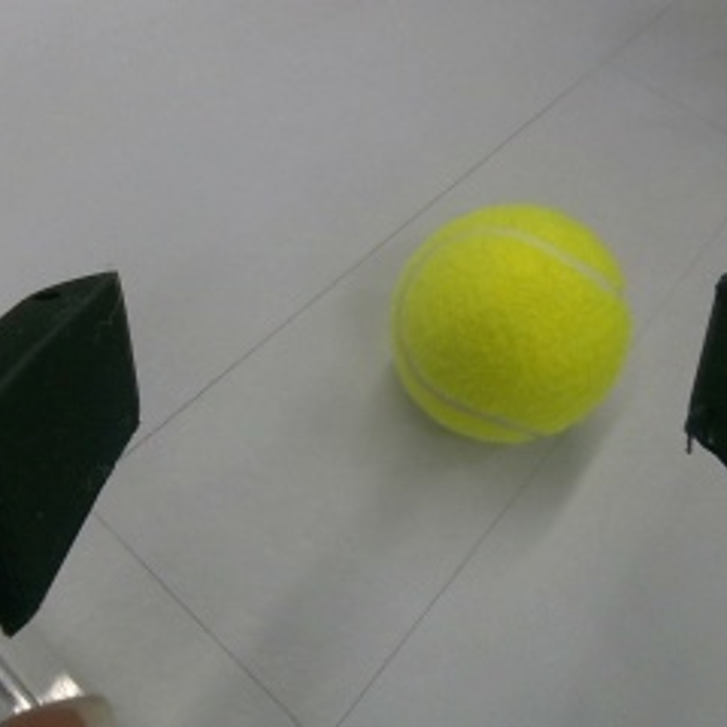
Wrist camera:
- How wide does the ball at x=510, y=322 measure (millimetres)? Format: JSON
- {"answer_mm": 63}
